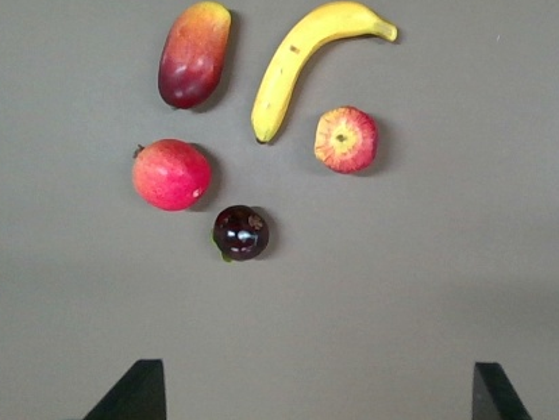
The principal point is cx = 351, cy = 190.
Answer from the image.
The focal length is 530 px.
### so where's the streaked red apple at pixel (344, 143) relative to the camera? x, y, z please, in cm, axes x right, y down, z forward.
(-0.6, -4.7, 52.3)

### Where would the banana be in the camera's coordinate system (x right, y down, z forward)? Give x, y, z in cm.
(-1.0, -18.1, 55.2)

